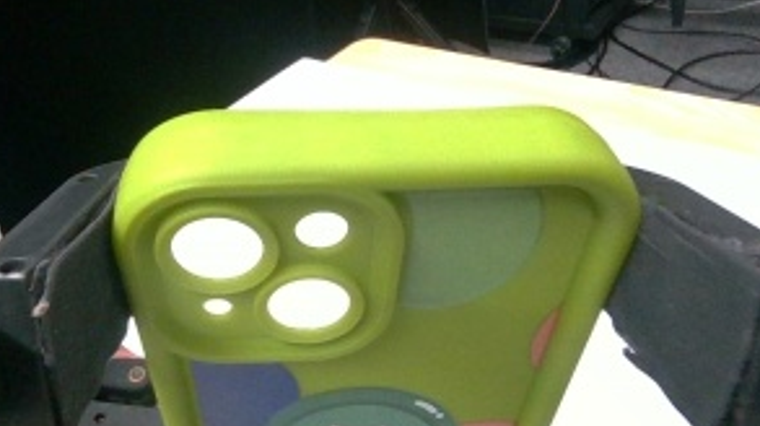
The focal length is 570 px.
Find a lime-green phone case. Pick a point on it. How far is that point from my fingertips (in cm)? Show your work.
Where the fingertips would meet: pixel (351, 195), depth ≈ 11.2 cm
Lime-green phone case: pixel (372, 255), depth ≈ 8.0 cm
Forward = object depth − fingertip depth = 8.0 − 11.2 = -3.2 cm
Right of the fingertips ≈ 0.0 cm
Down from the fingertips ≈ 0.7 cm
Distance = √(forward² + right² + down²) = √((-3.2)² + 0.0² + 0.7²) = 3.3 cm
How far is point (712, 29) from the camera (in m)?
1.593
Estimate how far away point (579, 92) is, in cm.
49.4
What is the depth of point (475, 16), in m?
1.537
